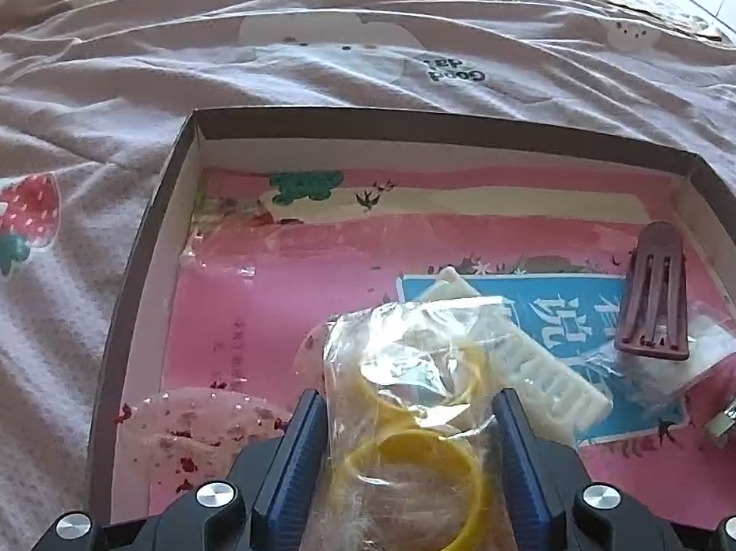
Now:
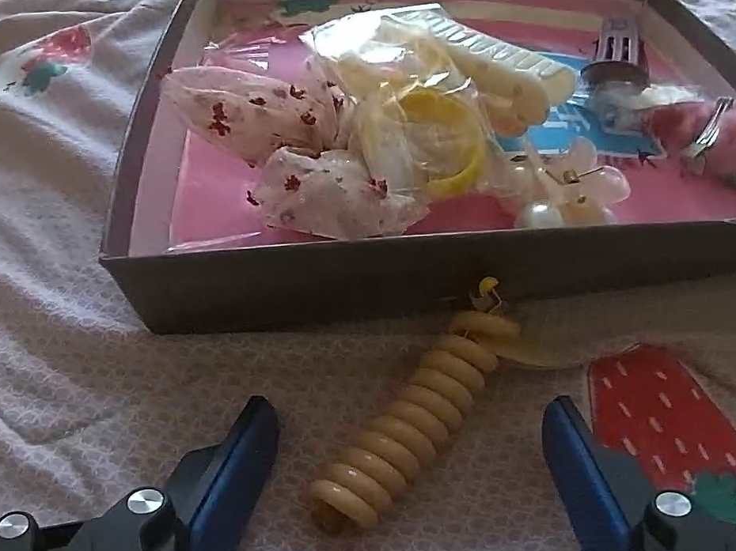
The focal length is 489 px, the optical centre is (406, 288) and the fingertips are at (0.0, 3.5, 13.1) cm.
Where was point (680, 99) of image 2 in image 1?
[718, 354]
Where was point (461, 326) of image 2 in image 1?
out of view
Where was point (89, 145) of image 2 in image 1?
[52, 400]
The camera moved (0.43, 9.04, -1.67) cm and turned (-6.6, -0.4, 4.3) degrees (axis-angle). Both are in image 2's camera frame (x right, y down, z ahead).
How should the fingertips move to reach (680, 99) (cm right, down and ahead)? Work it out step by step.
Same point in image 1: (718, 354)
Lens distortion: too large to triangulate
Estimated depth: about 19.7 cm
Right of the camera: about 13.3 cm
Down from the camera: about -9.2 cm
Offset = (right, down, depth) - fingertips = (13.3, -9.2, 19.7) - (0.0, 3.5, 13.1) = (13.3, -12.7, 6.6) cm
Is that point where the fingertips would close? no
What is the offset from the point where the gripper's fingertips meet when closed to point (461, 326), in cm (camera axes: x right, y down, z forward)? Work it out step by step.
Same point in image 1: out of view, so can't triangulate
Estimated depth: about 12.3 cm
Right of the camera = (x - centre x) * depth / focal length = (461 - 406) * 12.3 / 489 = 1.4 cm
Down from the camera = (y - centre y) * depth / focal length = (326 - 288) * 12.3 / 489 = 1.0 cm
Offset = (right, down, depth) - fingertips = (1.4, 1.0, 12.3) - (0.0, 3.5, 13.1) = (1.4, -2.5, -0.8) cm
Is that point where the fingertips would close? no
